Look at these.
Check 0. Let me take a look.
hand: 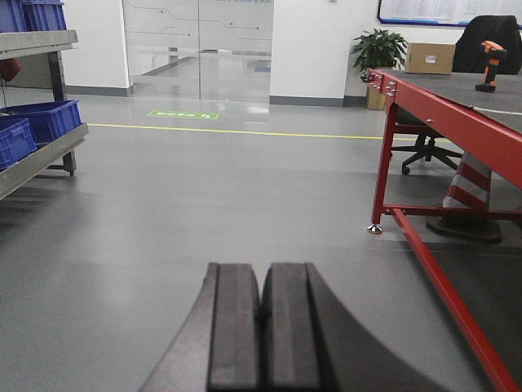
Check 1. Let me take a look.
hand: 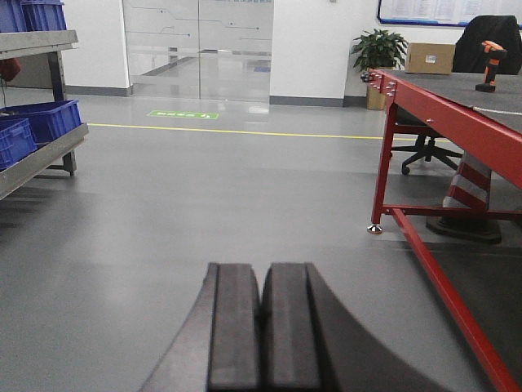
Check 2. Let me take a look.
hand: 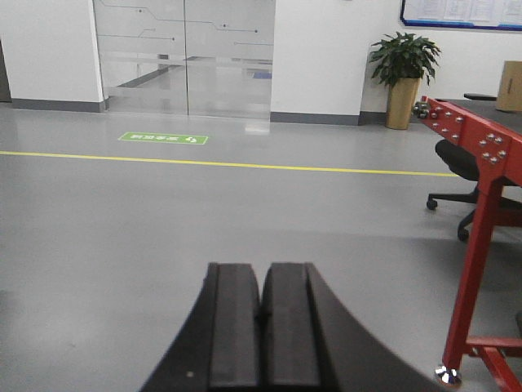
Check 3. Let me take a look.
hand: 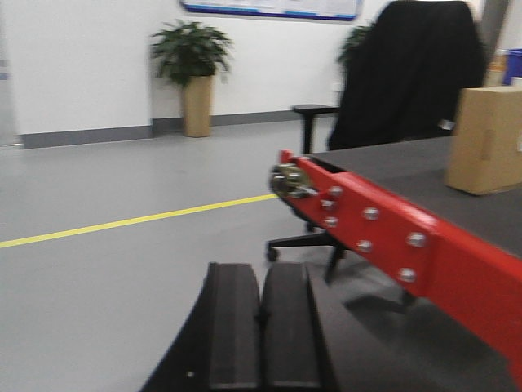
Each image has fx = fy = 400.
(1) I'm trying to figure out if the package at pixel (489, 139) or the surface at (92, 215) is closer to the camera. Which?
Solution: That's the package at pixel (489, 139).
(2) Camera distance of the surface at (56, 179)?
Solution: The surface at (56, 179) sits about 2.57 meters away.
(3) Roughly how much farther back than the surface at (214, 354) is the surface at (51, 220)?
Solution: Looks like 2.00 meters.
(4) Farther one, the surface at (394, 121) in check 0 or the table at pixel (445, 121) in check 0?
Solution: The surface at (394, 121) in check 0 is more distant.
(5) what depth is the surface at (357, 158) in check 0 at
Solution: The depth is 3.23 meters.
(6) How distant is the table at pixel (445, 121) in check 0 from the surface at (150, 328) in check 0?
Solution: About 1.21 meters apart.
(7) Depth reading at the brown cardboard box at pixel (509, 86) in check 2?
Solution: 1.27 meters or so.
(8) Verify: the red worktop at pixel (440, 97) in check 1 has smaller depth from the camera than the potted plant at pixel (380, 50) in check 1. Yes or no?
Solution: yes
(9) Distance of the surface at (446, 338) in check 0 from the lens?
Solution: Looks like 1.42 meters.
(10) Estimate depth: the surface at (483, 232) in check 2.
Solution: 1.11 meters or so.
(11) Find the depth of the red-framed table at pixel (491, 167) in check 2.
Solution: Maybe 1.06 meters.
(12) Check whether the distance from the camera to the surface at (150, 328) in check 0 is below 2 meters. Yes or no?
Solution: yes
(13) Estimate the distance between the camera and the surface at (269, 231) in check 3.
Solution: It's about 2.07 meters away.
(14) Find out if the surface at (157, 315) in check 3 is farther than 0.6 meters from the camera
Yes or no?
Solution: yes
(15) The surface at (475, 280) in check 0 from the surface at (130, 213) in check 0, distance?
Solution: approx 1.72 meters
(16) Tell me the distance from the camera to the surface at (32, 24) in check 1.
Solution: 1.95 meters or so.
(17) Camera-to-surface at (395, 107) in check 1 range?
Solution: Somewhere near 1.90 meters.
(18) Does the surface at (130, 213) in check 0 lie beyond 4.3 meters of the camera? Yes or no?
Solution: no
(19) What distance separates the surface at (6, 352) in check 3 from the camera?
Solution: 1.28 meters, roughly.
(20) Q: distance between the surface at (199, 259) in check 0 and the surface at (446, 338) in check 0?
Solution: Straight line: 1.03 meters.
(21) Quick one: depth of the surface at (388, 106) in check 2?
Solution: Somewhere near 4.29 meters.
